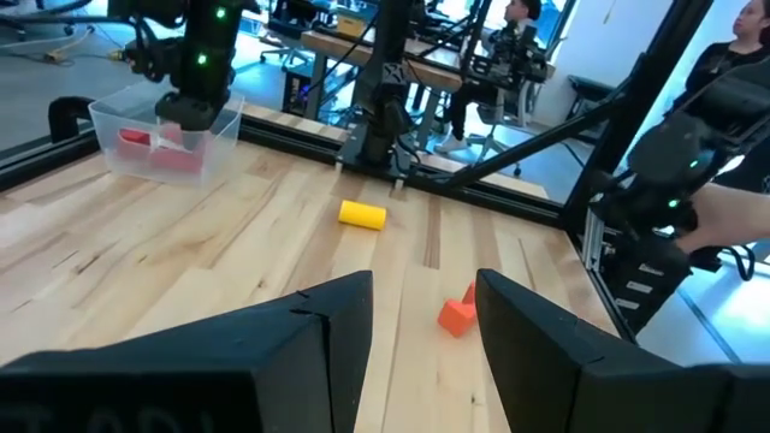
If y counts upward from the bottom of the image, does min(y of the yellow block at (365,215), y of the red-orange block at (458,313)) equal the y of the yellow block at (365,215)?
Answer:
No.
If this image were spun half a turn, would the gripper appear right of the red-orange block at (458,313)?
Answer:
Yes.
Relative to the gripper in the camera image, which side does the red-orange block at (458,313) leave unoccupied, left or right?
Answer:
Left.
